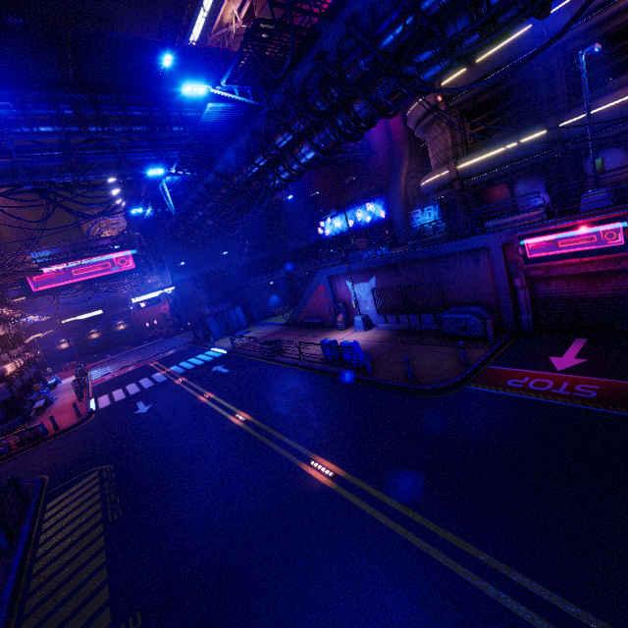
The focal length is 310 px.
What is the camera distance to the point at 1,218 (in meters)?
46.0

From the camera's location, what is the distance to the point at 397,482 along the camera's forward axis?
27.1ft

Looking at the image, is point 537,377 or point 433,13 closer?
point 433,13

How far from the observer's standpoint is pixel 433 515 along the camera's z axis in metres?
7.04

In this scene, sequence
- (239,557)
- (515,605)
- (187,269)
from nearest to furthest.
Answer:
(515,605), (239,557), (187,269)

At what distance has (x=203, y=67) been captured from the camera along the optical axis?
19.8m

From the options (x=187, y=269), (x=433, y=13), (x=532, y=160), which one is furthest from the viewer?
(x=187, y=269)

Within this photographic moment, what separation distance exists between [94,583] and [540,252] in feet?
59.4

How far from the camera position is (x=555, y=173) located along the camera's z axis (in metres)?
16.3

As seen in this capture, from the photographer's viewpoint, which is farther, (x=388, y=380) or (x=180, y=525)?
(x=388, y=380)

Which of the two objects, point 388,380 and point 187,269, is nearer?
point 388,380

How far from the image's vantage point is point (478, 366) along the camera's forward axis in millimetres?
12656

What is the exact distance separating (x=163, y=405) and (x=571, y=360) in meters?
20.7

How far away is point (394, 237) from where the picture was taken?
1353 inches

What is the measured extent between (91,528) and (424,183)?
24872 millimetres

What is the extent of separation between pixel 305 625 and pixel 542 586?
13.5ft

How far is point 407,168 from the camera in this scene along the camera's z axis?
32.2 m

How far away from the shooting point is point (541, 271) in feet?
44.8

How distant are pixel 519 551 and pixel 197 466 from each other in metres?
10.1

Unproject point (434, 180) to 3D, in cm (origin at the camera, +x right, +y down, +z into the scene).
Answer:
(794, -884, 2073)

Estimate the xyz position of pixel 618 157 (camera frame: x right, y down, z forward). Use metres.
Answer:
(14.34, -7.37, 14.78)

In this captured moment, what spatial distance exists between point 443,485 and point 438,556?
1.84 m

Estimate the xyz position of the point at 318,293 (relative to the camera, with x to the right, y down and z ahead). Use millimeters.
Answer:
(361, -1644, 25656)
